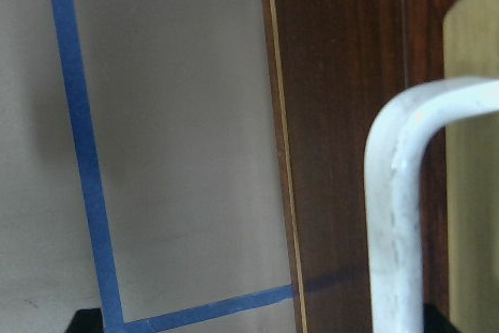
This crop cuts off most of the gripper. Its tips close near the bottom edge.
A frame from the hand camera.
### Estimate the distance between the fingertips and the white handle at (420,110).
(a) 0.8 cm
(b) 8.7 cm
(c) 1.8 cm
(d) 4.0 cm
b

